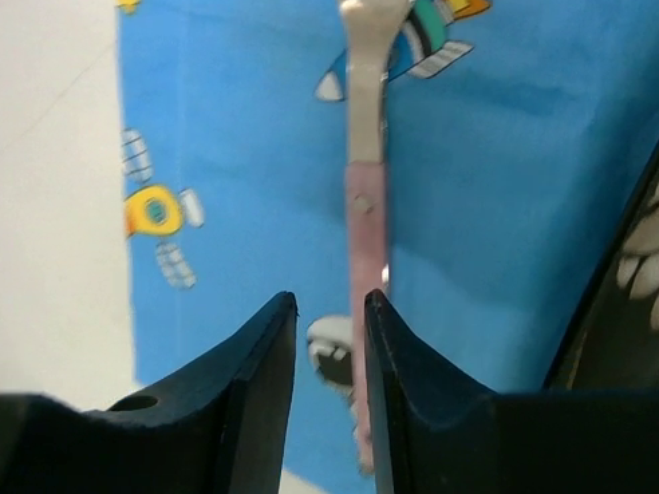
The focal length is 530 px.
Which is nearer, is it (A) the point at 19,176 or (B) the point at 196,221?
(B) the point at 196,221

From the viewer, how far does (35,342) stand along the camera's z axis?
310 mm

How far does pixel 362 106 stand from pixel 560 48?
0.175 ft

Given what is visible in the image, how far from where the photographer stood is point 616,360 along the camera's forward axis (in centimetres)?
12.8

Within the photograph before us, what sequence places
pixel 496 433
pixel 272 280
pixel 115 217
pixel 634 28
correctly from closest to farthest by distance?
pixel 496 433
pixel 634 28
pixel 272 280
pixel 115 217

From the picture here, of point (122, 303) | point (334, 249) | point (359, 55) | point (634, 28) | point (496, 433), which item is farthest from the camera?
point (122, 303)

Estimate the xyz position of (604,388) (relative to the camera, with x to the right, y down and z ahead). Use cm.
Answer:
(7.0, 3.6, 13.1)

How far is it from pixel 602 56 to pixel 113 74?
6.59 inches

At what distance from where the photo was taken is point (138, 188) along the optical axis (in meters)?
0.216

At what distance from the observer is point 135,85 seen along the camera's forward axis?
0.642ft

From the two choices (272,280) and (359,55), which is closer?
(359,55)

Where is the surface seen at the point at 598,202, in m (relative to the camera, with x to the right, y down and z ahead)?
(0.067, -0.011, 0.129)

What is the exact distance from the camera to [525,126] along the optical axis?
0.431ft

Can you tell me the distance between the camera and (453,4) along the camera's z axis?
12.9cm

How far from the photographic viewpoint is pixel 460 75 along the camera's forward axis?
0.135 metres

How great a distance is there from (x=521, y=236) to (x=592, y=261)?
1.9 centimetres

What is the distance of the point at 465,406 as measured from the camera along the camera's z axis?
6.9 cm

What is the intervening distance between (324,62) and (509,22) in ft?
0.176

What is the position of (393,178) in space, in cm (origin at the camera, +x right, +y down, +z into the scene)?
(1.9, -2.0, 15.5)

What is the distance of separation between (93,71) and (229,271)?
0.093m

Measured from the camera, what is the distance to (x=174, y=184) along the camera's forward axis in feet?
0.671
